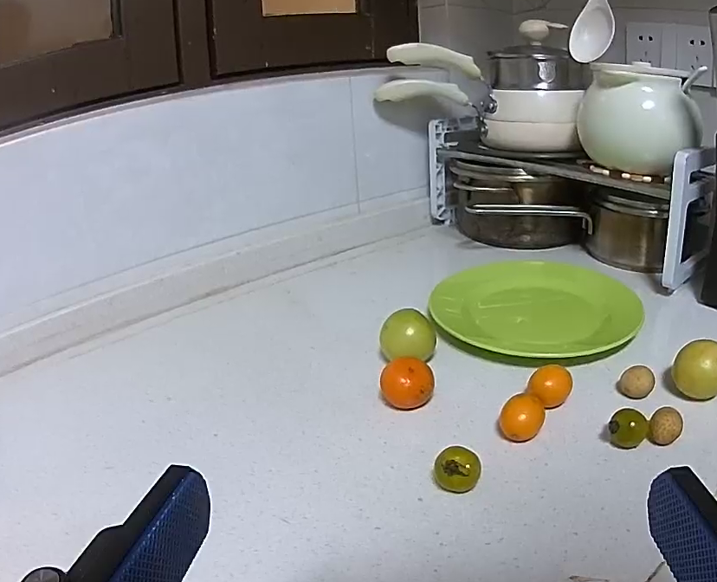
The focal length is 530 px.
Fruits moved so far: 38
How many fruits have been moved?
38 fruits

The point at x=368, y=381 or the green plate @ x=534, y=311, which one's closer?
the point at x=368, y=381

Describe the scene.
A white kitchen counter holds an empty green plate and several small round fruits in green, orange and tan. Behind them, pots and pans sit on and under a corner rack, near a wall socket. Two dark blue gripper fingers reach in from the bottom corners.

Work out which of the point at x=233, y=110 and the point at x=186, y=495 is closer to the camera.
the point at x=186, y=495

distance from the point at x=243, y=45 to the green plate @ x=534, y=311? I need it in cm. Don't use digits.
fifty-one centimetres

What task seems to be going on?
Picking up small fruits, perhaps to plate them

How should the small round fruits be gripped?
Gently, so they don't bruise or roll away

